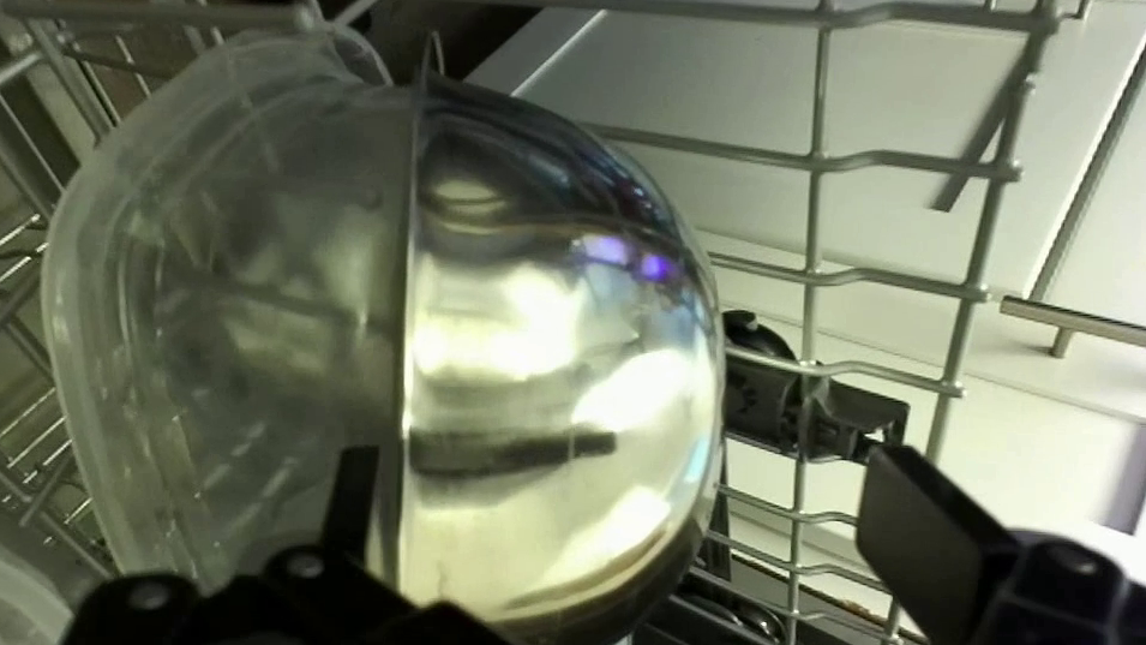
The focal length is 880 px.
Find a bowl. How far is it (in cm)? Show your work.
Location: (562, 362)
Opposite edges: (44, 259), (722, 403)
Apparent size = sqrt((722 - 44)^2 + (403 - 259)^2) = 693 px
Actual size ≈ 15.4 cm
Distance = focal length * actual size / apparent size = 880 * 15.4 / 693 = 19.6 cm
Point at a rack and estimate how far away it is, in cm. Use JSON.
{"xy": [816, 162], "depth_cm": 24.4}
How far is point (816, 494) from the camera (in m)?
0.528
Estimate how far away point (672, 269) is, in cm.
20.6
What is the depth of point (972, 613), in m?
0.128
